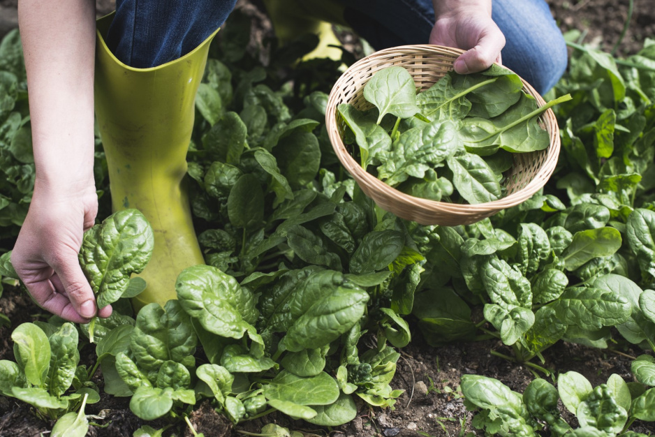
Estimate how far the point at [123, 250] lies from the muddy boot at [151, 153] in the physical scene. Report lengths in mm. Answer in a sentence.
I get 139 millimetres.
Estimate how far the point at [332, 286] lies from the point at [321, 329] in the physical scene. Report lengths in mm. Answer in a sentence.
I get 46 millimetres.
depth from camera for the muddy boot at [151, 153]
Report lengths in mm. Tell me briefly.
Depth: 951 millimetres.
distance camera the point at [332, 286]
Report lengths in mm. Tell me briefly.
Looks like 834 millimetres.
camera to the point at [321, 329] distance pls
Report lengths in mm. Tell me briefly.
About 812 millimetres.
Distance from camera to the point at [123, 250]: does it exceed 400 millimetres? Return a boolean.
true
